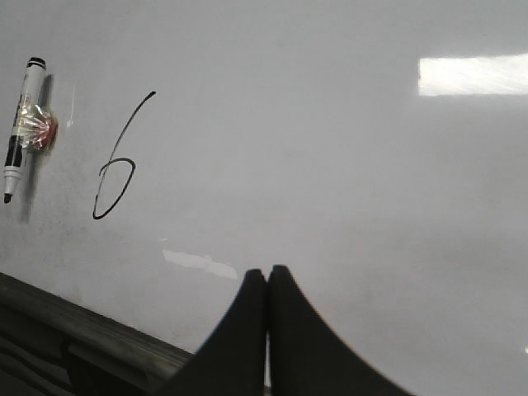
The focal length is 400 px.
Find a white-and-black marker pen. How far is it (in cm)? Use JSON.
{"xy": [35, 70], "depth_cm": 38.0}
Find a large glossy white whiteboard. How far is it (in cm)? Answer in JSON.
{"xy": [289, 144], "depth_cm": 25.5}
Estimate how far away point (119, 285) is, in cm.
29.2
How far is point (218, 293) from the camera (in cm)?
25.2
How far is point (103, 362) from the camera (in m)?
0.281
